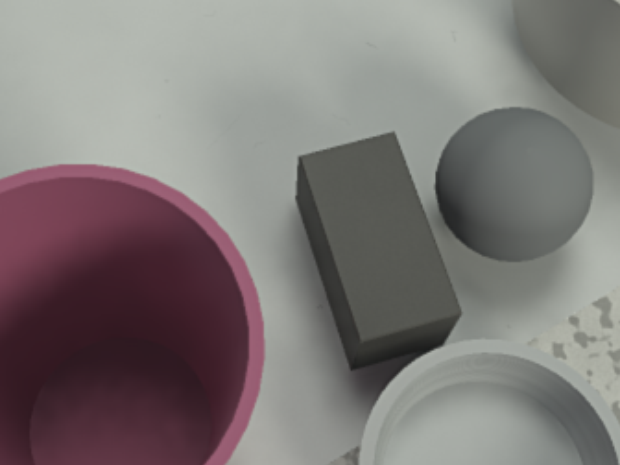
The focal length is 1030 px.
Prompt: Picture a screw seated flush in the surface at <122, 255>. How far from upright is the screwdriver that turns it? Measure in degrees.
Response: 82 deg

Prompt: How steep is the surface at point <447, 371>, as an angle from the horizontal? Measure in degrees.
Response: 77 deg

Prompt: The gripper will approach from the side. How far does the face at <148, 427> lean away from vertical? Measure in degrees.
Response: 90 deg

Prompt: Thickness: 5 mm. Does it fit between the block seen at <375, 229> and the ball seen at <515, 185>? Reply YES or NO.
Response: YES

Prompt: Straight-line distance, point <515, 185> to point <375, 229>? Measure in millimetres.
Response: 38 mm

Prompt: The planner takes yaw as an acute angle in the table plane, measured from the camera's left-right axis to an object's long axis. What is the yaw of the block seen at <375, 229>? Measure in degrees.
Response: 73 deg

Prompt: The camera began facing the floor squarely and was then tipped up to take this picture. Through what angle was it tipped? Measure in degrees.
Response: 21 deg

